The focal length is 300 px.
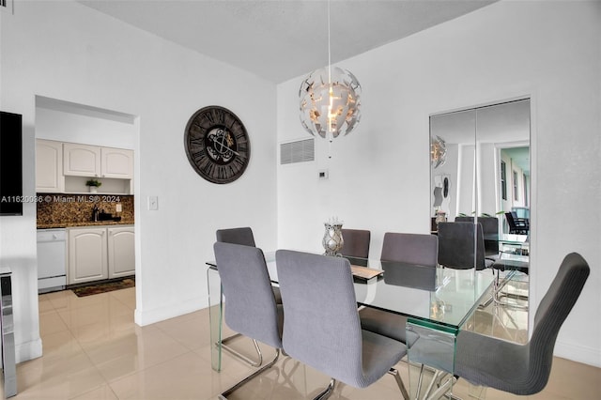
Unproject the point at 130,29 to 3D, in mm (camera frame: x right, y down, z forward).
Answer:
(-1613, -1622, 2869)

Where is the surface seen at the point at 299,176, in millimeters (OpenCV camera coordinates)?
(-19, -304, 3982)

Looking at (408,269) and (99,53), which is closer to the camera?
(408,269)

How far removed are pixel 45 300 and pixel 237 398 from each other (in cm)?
320

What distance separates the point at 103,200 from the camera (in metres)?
4.87

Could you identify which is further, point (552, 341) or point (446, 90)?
point (446, 90)

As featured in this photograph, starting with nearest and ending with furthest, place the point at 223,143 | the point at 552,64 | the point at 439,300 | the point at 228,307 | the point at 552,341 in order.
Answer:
the point at 552,341
the point at 439,300
the point at 228,307
the point at 552,64
the point at 223,143

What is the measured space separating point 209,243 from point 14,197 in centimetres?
175

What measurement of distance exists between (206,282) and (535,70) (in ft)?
12.1

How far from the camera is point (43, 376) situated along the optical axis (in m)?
2.04

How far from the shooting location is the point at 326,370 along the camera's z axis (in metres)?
1.36

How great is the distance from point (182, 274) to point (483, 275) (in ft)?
9.19

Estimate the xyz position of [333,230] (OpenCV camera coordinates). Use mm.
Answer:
(237, 217, 2143)

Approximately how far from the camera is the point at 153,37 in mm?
3020

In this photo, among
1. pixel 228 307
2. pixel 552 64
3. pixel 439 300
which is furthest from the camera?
pixel 552 64

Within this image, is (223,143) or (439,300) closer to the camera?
(439,300)

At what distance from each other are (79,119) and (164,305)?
320cm

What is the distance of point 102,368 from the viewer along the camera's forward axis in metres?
2.16

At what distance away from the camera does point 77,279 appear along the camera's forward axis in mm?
4094

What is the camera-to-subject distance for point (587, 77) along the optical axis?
2.16m

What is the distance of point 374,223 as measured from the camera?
3242 mm

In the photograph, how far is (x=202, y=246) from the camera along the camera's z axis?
343 cm

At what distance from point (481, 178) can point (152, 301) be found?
10.9 feet
